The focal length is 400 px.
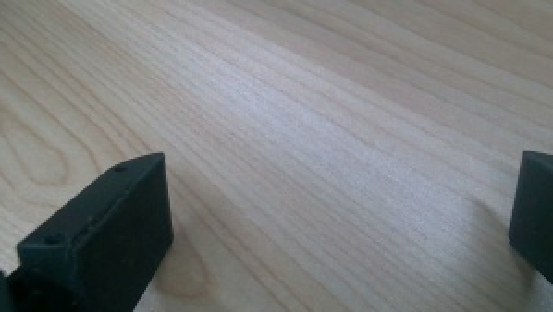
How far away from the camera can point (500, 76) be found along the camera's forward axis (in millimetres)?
124

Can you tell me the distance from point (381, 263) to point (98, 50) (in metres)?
0.115

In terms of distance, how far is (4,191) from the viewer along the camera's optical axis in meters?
0.115

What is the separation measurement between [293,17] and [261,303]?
96 mm

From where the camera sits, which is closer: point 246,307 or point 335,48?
point 246,307

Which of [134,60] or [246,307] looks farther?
[134,60]

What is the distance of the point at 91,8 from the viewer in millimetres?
151

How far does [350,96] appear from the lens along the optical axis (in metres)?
0.125

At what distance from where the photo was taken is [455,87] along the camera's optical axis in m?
0.123

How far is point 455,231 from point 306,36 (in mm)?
79

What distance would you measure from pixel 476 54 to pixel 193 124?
95mm

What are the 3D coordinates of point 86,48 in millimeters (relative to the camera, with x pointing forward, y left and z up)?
(140, 65, 37)

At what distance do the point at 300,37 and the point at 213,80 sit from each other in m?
0.034

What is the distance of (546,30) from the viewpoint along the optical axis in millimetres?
133

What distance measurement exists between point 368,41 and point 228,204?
73mm

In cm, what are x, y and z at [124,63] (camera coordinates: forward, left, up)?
(13.6, 5.0, 3.1)

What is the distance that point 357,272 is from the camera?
99 millimetres

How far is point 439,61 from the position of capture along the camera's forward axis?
0.423 ft

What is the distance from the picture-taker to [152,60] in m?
0.136

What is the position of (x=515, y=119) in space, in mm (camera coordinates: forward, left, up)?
(117, -73, 11)
